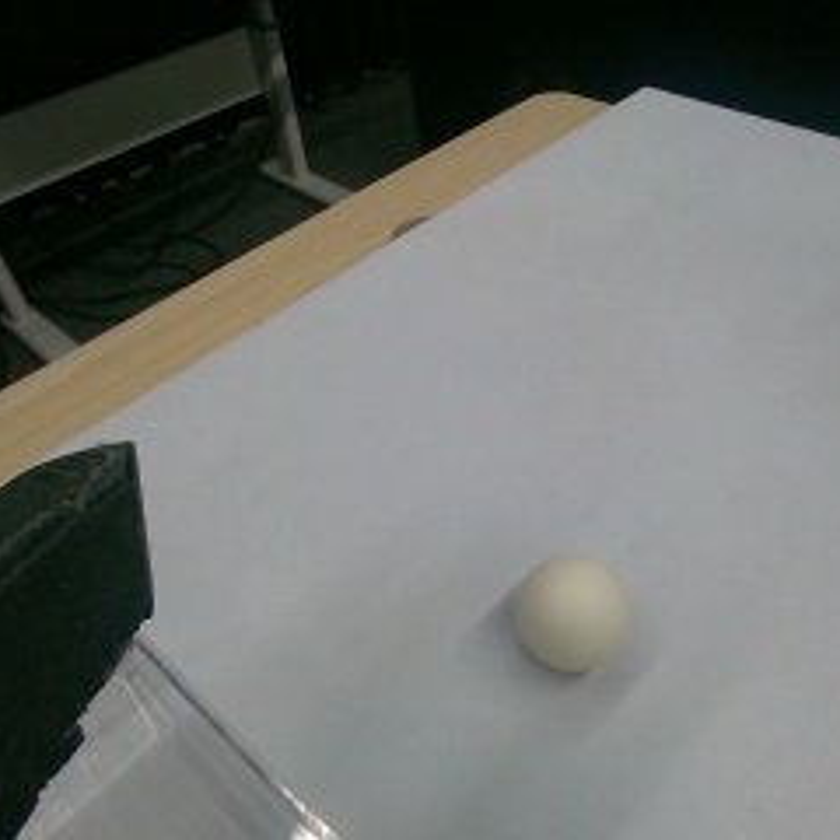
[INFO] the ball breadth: 0.041 meters
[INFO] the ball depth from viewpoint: 0.250 meters
